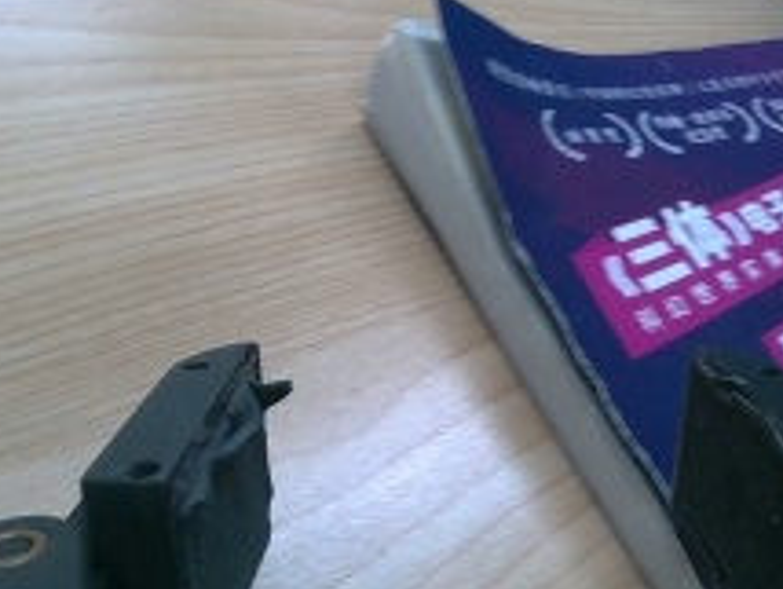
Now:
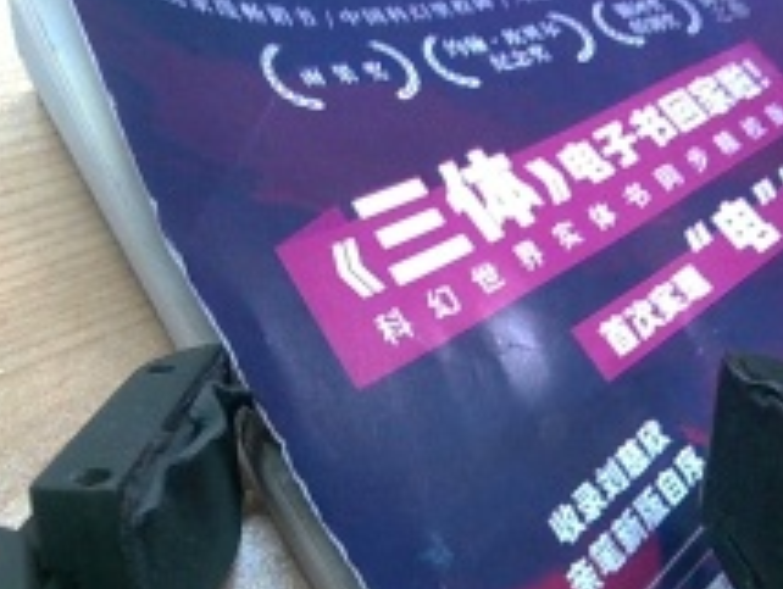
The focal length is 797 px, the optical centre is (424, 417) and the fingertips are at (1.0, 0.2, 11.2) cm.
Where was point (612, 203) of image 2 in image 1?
[780, 249]
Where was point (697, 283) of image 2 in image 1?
out of view
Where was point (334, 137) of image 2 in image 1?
[593, 181]
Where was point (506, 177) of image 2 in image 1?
[707, 223]
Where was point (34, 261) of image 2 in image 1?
[381, 246]
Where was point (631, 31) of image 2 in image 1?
[782, 122]
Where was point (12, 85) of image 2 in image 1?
[349, 117]
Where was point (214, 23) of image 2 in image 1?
[514, 90]
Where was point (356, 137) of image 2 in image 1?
[607, 183]
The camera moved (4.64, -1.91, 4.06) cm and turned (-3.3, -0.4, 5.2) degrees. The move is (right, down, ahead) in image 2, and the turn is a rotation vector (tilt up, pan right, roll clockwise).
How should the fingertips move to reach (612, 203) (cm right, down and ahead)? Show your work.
In image 1: (780, 249)
Lens distortion: small
With the camera's turn undone = (780, 249) rotated by (3.3, 0.4, -5.2) degrees = (773, 167)
Shift in x = 773 - 612 = 161 px
Pixels from centre = 773 - 424 = 349 px
Depth = (focal length * move right - pixels from centre * move ahead) / shift = (797 * 4.64 - 349 * 4.06) / 161 = (3698.08 - 1416.94) / 161 = 2281.14 / 161 = 14.2 cm
Right of the camera = (x - centre x) * depth / focal length = (612 - 424) * 14.2 / 797 = 3.3 cm
Down from the camera = (y - centre y) * depth / focal length = (203 - 417) * 14.2 / 797 = -3.8 cm
From the fingertips = (right, down, depth) - fingertips = (3.3, -3.8, 14.2) - (1.0, 0.2, 11.2) = (2.3, -4.0, 3.0) cm
Would the fingertips close on that exact spot? no
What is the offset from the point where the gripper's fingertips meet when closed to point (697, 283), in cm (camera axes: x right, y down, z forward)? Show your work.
In image 1: out of view, so can't triangulate
Depth by eye ≈ 13.4 cm
Right of the camera = (x - centre x) * depth / focal length = (697 - 424) * 13.4 / 797 = 4.6 cm
Down from the camera = (y - centre y) * depth / focal length = (283 - 417) * 13.4 / 797 = -2.3 cm
From the fingertips = (right, down, depth) - fingertips = (4.6, -2.3, 13.4) - (1.0, 0.2, 11.2) = (3.6, -2.5, 2.2) cm
Would the fingertips close on that exact spot? no
